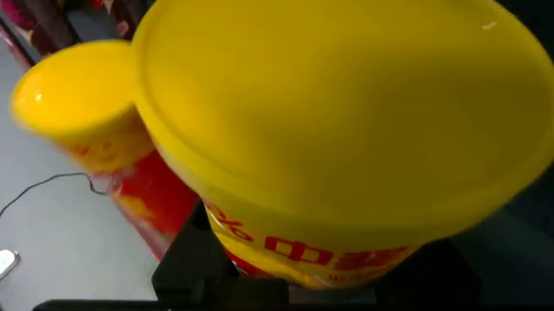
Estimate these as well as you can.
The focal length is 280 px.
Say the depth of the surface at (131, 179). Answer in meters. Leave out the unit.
0.16

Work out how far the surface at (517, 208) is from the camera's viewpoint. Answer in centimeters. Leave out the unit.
32

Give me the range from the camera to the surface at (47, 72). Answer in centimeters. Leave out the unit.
15

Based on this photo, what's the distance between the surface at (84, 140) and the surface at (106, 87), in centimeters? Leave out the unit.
3

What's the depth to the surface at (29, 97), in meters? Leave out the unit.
0.14

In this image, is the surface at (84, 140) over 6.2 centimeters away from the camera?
yes

